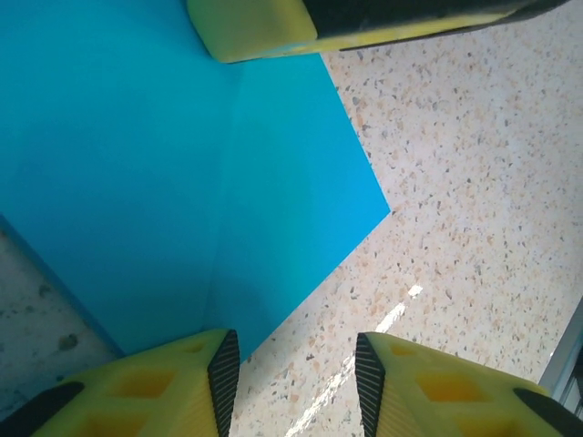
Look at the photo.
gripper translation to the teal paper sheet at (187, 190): 3 centimeters to the left, 4 centimeters up, 1 centimeter forward.
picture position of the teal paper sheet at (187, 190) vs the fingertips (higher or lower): Higher.
